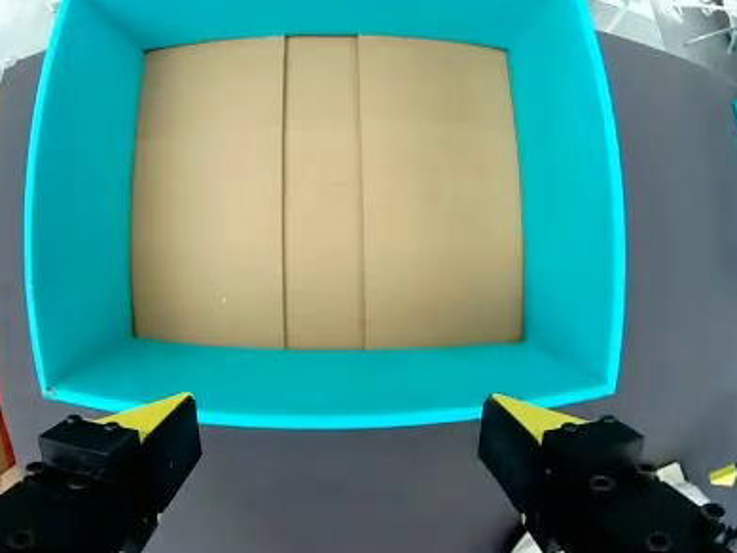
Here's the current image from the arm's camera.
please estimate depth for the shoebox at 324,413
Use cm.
20.6 cm.
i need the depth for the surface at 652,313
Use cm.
36.6 cm.
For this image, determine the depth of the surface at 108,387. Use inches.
8.3 in.
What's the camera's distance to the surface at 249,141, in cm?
31.8 cm.
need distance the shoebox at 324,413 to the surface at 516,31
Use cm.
34.2 cm.
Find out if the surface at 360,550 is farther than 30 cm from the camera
Yes.
